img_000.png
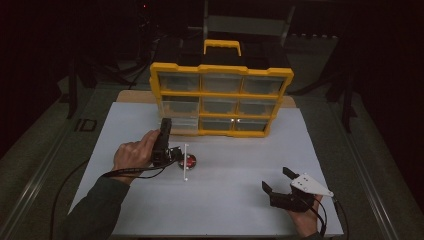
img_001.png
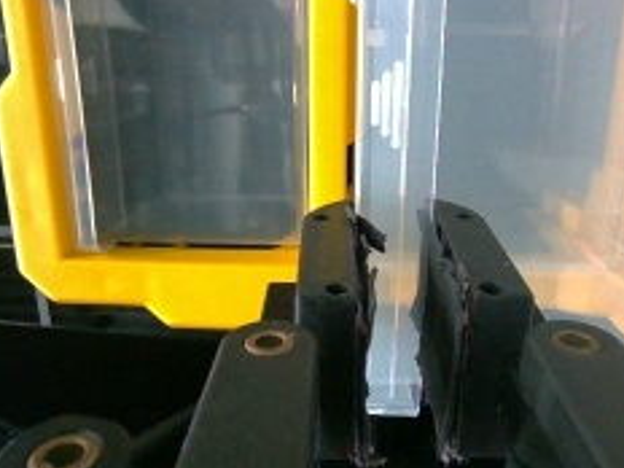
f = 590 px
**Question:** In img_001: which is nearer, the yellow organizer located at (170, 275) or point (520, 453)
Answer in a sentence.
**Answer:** The nearer one is point (520, 453).

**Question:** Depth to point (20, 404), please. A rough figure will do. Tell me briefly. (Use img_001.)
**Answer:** Maybe 52 inches.

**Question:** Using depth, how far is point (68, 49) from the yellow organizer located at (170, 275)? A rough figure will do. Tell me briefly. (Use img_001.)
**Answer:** Around 3 inches, point to point.

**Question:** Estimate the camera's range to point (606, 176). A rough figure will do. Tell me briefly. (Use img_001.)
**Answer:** 7 inches from the camera.

